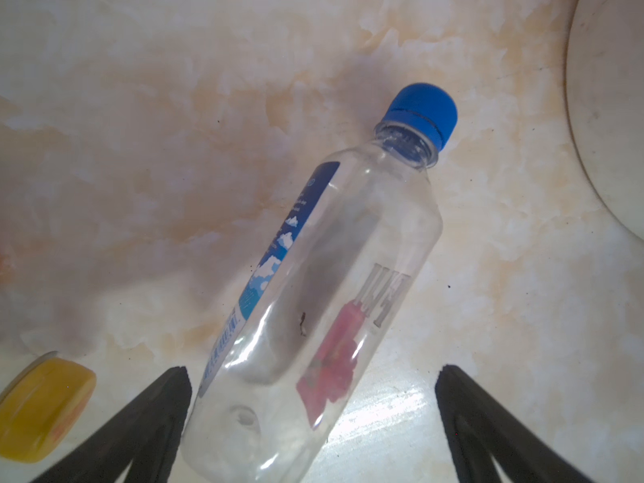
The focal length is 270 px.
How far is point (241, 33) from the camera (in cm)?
13.8
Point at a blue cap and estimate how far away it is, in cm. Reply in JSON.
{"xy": [423, 111], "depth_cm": 11.8}
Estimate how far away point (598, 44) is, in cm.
15.6
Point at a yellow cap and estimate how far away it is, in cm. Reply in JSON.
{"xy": [40, 411], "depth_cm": 9.2}
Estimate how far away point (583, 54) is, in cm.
16.5
